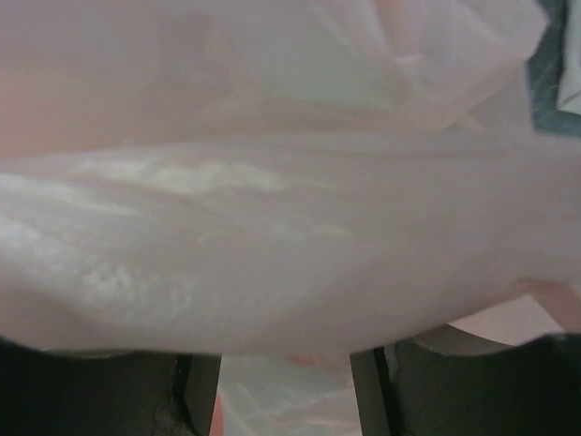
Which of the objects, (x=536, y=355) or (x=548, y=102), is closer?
(x=536, y=355)

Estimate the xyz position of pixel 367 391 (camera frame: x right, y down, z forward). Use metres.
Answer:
(0.021, 0.048, 0.101)

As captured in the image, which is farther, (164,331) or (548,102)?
(548,102)

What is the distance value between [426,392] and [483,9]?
0.186 meters

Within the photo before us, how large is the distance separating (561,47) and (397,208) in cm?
11.8

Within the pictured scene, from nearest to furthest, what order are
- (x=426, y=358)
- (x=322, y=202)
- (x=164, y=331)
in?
(x=426, y=358), (x=164, y=331), (x=322, y=202)

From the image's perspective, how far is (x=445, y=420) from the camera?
5.8cm

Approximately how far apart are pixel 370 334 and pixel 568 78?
6.77 inches

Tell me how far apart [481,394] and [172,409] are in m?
0.060

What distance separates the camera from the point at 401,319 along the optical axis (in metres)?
0.087

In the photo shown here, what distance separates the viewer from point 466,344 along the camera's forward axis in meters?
0.066

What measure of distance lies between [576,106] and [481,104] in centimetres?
4.4

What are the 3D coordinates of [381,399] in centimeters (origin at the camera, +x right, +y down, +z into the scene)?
(2.1, 4.3, 8.6)

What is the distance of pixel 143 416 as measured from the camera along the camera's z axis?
6.3cm

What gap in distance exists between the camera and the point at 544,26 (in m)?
0.176

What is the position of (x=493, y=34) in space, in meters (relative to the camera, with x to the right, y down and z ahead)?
(0.098, -0.089, 0.176)

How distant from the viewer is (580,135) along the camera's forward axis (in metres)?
0.197

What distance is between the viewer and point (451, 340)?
69 millimetres

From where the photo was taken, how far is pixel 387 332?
0.269ft

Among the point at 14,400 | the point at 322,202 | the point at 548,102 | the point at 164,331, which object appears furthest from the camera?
the point at 548,102

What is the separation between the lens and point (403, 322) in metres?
0.085

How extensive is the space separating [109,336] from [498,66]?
20.2cm

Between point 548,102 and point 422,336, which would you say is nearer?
point 422,336
